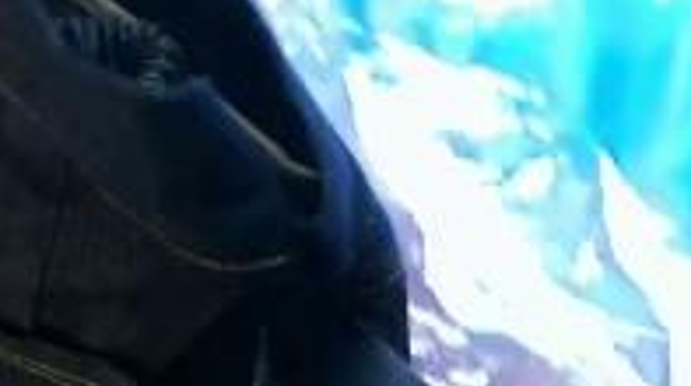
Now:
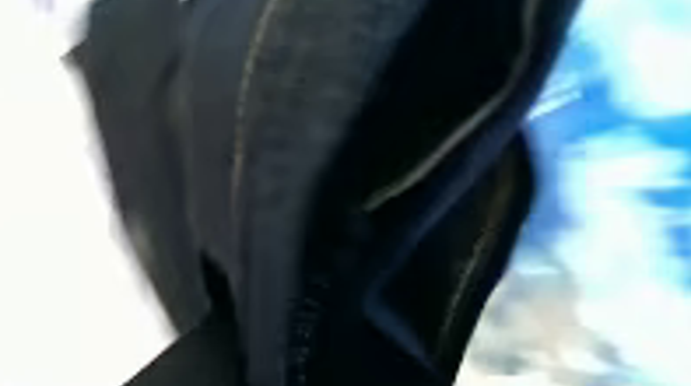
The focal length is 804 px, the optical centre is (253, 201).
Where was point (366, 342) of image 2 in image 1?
on the gripper
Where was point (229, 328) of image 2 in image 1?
on the gripper
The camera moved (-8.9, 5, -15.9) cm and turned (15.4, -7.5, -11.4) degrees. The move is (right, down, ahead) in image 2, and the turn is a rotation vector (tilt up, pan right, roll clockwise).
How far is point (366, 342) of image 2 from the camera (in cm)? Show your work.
In image 1: it moves with the camera, so can't triangulate
Estimated depth: about 13.4 cm
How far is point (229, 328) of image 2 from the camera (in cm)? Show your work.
In image 1: it moves with the camera, so can't triangulate
Estimated depth: about 13.9 cm
